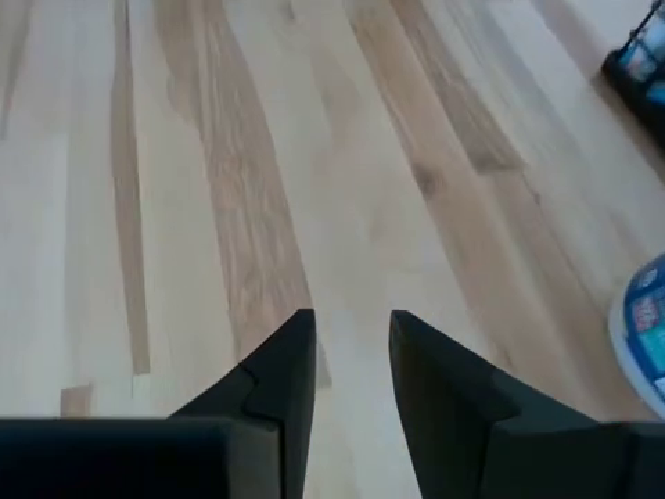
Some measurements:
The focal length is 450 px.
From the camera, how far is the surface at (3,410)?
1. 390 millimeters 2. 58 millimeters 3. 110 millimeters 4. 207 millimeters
4. 207 millimeters
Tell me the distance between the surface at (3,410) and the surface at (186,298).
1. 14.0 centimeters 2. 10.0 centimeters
2. 10.0 centimeters
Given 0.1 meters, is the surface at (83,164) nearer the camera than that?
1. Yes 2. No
2. No
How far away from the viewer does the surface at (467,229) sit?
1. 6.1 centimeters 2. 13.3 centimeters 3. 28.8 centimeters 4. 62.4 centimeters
3. 28.8 centimeters
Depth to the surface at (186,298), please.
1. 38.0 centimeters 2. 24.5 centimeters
2. 24.5 centimeters
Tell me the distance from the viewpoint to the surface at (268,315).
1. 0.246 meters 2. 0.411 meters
1. 0.246 meters
